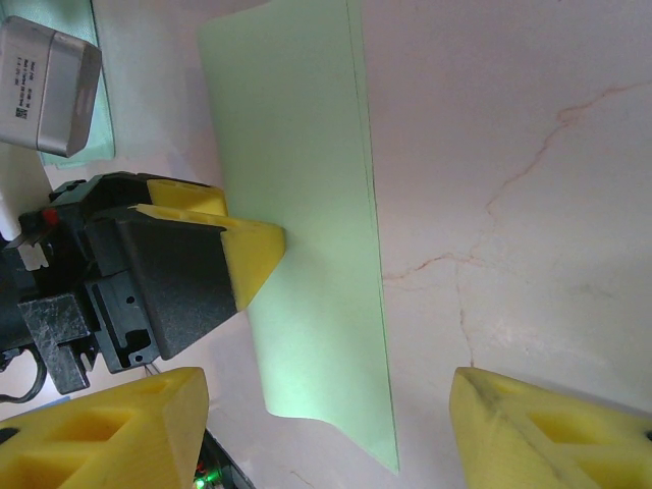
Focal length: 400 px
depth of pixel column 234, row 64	0.200 m
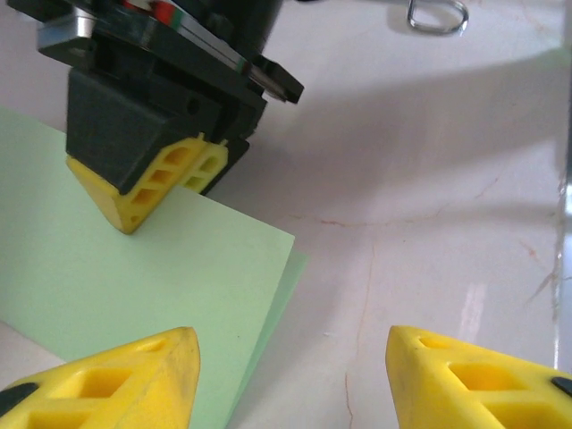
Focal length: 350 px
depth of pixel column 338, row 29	0.277 m
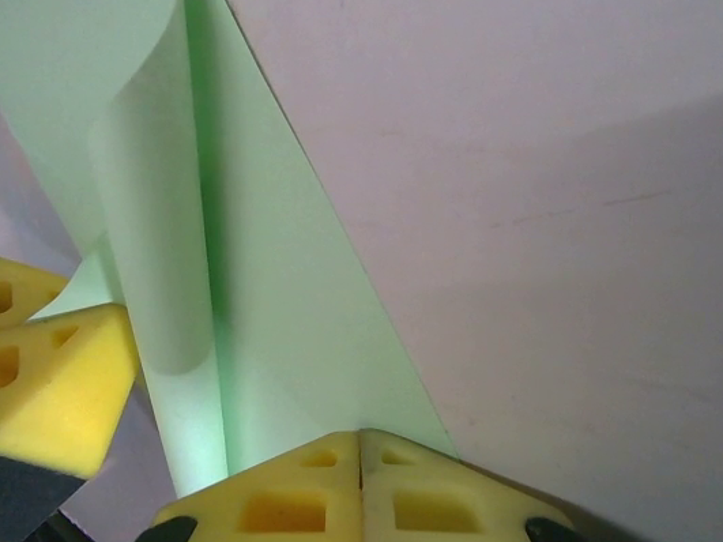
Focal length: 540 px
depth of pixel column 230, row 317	0.108 m
